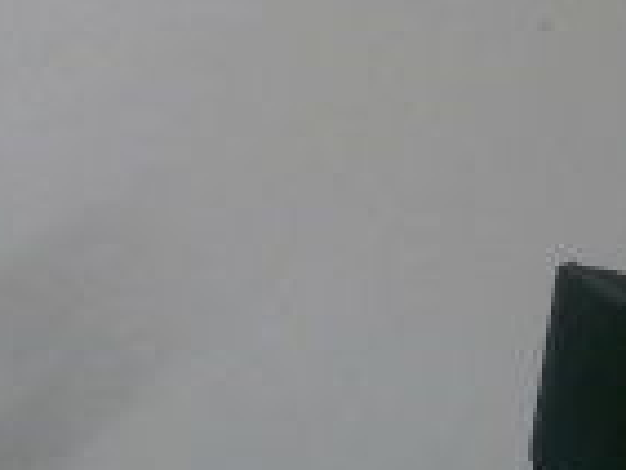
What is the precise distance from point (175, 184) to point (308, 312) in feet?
0.12

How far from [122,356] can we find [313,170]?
63 mm

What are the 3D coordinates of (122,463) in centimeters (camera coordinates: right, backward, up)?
(-3.1, -15.1, -3.7)

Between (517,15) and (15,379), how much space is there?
171mm

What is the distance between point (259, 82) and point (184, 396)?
75mm

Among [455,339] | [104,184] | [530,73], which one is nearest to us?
[104,184]

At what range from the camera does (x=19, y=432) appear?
5.70 inches

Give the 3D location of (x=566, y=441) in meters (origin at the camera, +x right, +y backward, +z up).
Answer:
(0.026, -0.107, -0.022)

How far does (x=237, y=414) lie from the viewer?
6.57 inches

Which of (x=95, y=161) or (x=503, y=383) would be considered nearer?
(x=95, y=161)

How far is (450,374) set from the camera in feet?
0.65

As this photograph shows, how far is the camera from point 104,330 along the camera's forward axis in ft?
0.53

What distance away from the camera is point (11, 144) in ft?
0.55

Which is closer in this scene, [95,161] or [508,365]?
[95,161]

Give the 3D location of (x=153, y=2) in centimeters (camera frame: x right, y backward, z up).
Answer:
(-3.4, -20.2, 4.8)

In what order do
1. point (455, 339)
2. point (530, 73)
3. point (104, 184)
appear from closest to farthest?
point (104, 184), point (455, 339), point (530, 73)

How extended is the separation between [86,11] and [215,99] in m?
0.03

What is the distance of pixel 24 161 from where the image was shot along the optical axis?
0.552ft

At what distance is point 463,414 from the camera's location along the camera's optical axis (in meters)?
0.19

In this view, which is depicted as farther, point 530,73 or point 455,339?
point 530,73

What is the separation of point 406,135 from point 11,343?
0.11 meters

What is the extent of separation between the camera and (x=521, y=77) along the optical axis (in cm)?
25.3

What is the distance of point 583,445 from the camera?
4.02 inches
